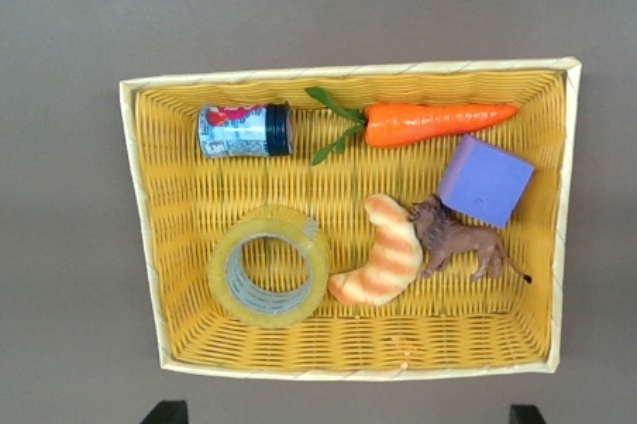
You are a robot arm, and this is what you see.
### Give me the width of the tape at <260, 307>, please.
about 11.2 centimeters

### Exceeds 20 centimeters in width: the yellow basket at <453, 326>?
yes

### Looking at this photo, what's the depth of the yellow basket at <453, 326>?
about 56.6 centimeters

